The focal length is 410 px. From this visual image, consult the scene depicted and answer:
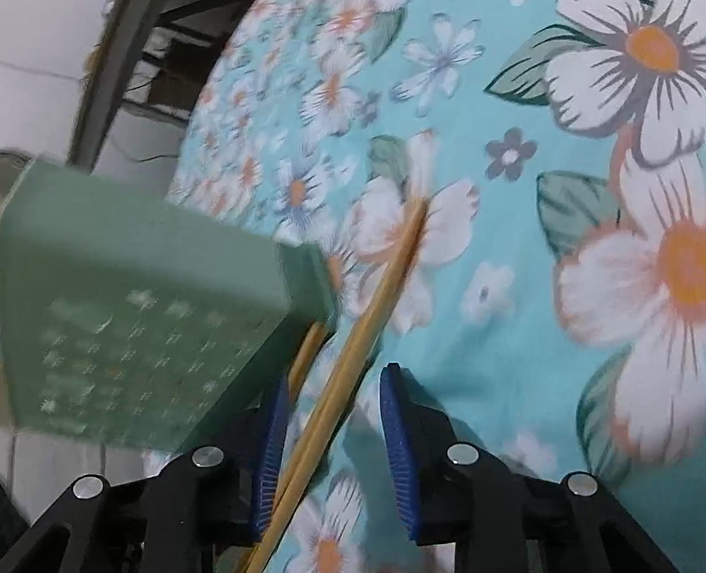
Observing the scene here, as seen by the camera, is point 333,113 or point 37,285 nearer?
point 37,285

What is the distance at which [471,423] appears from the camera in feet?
0.334

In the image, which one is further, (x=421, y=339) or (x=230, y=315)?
(x=230, y=315)

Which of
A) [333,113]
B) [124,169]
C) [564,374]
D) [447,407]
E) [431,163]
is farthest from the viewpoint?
[124,169]

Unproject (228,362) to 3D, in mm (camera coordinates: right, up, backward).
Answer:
(-56, -35, -176)

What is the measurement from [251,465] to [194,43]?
2.004 m

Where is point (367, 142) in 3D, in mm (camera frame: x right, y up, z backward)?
(7, 63, -169)

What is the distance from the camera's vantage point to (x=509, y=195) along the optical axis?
108 mm

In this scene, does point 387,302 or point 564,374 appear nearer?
point 564,374

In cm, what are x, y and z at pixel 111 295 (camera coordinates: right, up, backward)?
(-8.7, -0.3, -12.8)

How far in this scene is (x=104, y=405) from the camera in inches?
7.13

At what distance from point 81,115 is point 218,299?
827 mm

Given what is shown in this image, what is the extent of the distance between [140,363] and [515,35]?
7.86 inches

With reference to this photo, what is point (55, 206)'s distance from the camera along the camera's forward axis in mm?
113

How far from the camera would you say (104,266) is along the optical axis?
0.118 metres

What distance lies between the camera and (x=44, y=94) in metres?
1.525

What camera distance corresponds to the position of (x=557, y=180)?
0.095 m

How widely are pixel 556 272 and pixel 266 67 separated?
32.0 centimetres

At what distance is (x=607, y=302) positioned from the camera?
0.079m

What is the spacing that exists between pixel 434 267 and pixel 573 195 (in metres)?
0.050

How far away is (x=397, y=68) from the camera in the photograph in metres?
0.161

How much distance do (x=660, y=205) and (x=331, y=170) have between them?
0.148m

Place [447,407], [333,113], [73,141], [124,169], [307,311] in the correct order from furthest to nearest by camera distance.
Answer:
[124,169], [73,141], [333,113], [307,311], [447,407]
